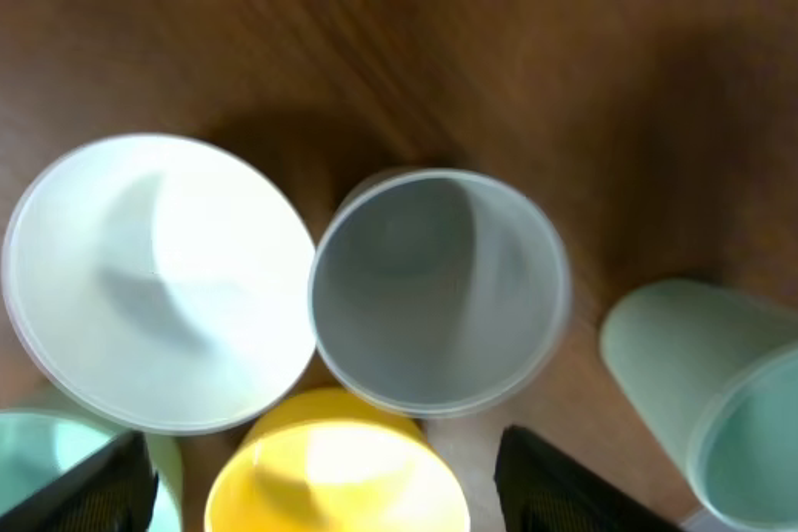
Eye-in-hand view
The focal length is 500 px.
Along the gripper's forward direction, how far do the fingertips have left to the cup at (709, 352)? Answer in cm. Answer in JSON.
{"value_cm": 7.2}
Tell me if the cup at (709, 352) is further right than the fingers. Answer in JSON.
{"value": true}
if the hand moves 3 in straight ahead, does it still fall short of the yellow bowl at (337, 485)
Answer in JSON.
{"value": true}
